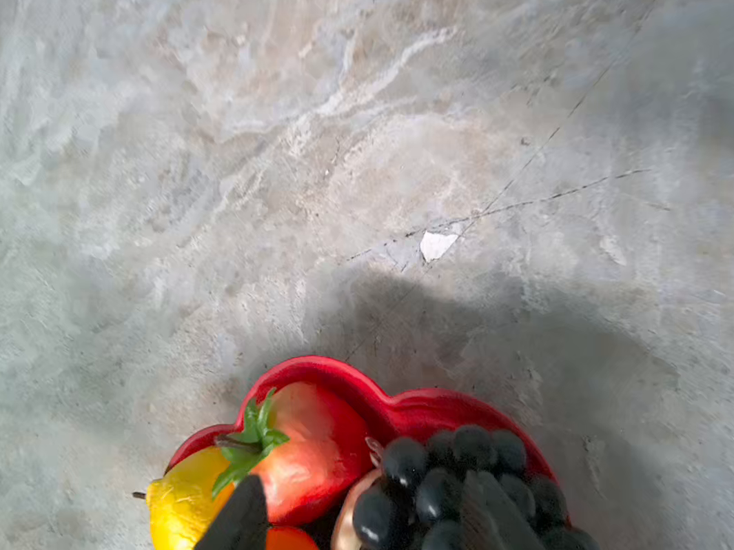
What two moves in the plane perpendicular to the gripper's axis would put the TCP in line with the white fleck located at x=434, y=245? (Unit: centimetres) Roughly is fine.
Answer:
Right 4 cm and down 3 cm
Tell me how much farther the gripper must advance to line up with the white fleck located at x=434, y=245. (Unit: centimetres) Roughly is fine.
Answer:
Approximately 16 cm
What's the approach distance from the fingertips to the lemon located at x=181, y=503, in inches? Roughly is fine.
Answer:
Approximately 3 in
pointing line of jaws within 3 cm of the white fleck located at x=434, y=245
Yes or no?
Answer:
No
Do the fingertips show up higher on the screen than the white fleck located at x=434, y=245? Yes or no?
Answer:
No
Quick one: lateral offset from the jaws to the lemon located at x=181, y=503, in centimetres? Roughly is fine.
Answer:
Left 8 cm
